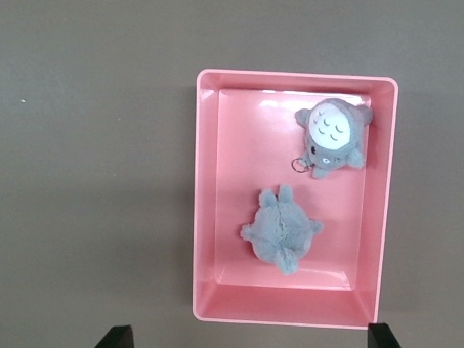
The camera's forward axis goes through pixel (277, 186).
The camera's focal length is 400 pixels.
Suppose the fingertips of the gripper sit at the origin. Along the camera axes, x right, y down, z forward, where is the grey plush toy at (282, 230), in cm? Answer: [1.8, -0.1, 36.6]
